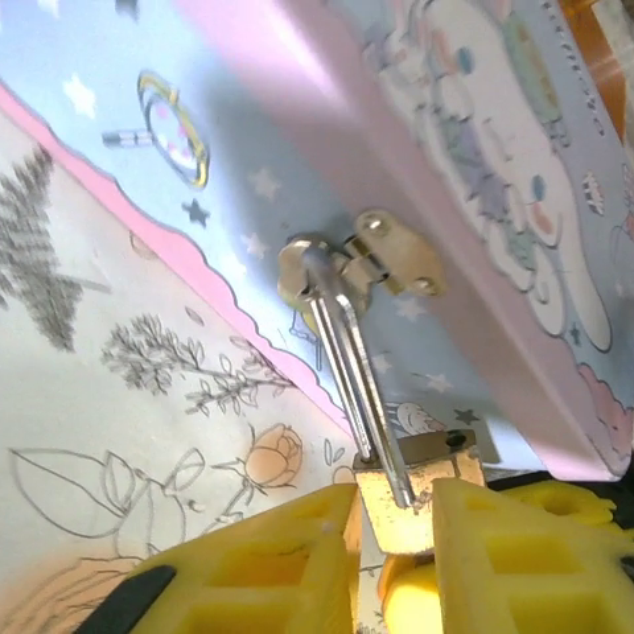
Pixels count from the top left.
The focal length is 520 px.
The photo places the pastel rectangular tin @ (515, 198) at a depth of 113 mm.
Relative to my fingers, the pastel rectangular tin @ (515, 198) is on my right.
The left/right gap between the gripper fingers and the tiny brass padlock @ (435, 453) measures 9 mm right.
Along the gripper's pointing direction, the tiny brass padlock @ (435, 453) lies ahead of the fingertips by 20 mm.
